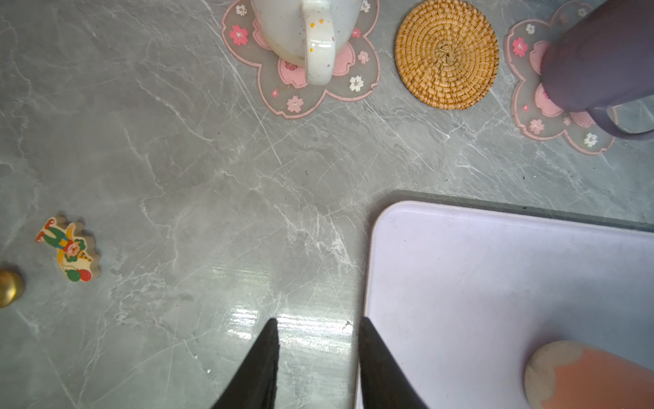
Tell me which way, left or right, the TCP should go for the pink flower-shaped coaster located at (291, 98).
left
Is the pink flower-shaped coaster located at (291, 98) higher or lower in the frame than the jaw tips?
higher
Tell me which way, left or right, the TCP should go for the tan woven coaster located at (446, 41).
right
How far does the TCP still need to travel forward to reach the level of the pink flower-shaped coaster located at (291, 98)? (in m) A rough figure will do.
approximately 0.17 m
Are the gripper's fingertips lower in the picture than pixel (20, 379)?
no
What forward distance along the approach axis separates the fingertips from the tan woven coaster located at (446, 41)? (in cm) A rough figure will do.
approximately 21 cm
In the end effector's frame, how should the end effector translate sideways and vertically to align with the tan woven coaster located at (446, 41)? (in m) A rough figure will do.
0.13 m to the right, 0.12 m up
